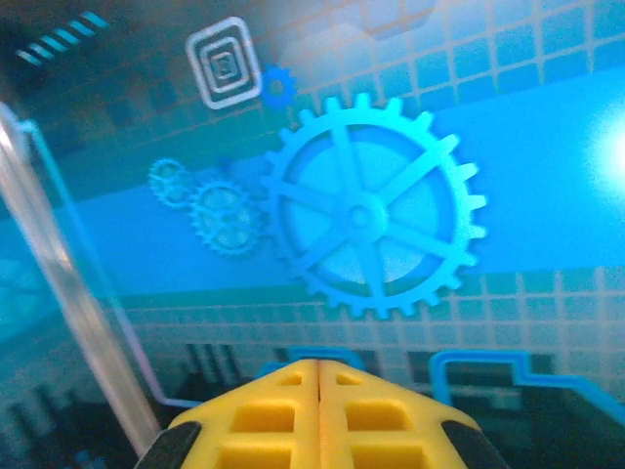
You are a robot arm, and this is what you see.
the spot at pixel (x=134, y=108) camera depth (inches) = 22
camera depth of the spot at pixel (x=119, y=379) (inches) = 31
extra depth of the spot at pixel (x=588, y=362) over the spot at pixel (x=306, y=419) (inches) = 14
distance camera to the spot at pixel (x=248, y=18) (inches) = 17
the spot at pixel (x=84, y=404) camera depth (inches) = 30
